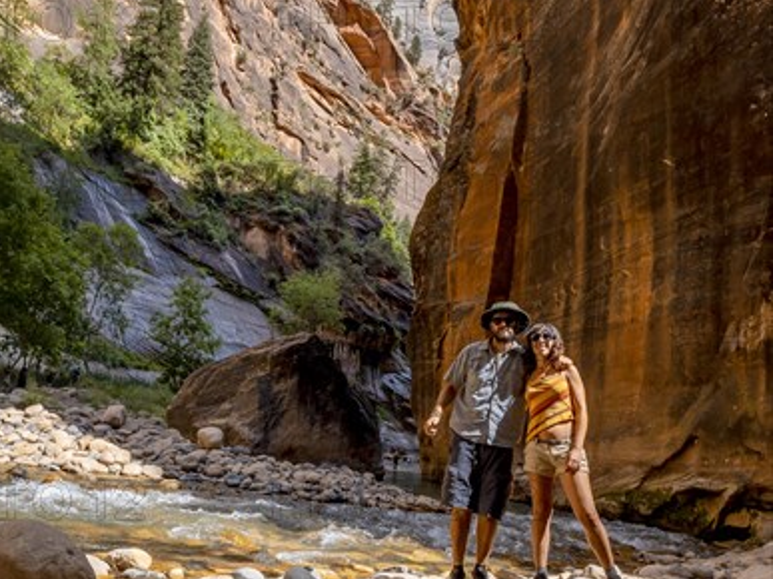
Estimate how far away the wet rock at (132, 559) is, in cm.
537.9
